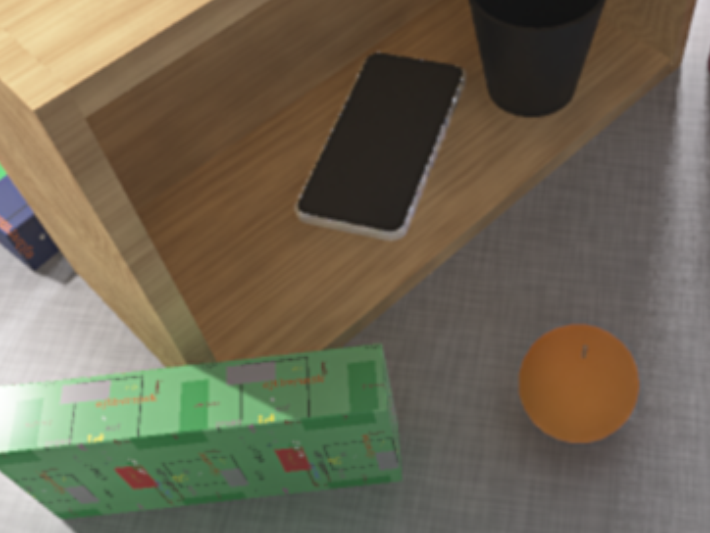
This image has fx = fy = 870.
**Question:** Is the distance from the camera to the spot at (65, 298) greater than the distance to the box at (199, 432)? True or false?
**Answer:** True.

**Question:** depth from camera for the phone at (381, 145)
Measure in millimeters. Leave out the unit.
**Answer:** 591

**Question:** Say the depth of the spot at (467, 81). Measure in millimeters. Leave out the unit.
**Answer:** 628

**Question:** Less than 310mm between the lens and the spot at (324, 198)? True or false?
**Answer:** False.

